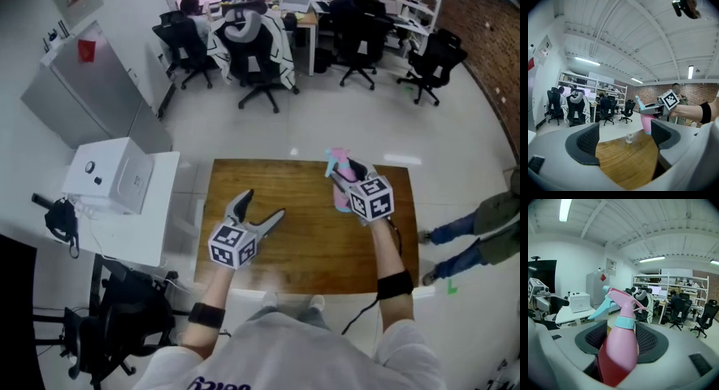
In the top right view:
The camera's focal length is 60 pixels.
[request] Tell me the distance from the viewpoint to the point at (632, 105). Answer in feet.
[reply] 8.0 feet
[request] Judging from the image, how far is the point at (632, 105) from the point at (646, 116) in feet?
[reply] 7.4 feet
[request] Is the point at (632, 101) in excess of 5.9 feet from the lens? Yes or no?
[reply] yes
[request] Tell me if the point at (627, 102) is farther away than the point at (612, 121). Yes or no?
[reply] yes
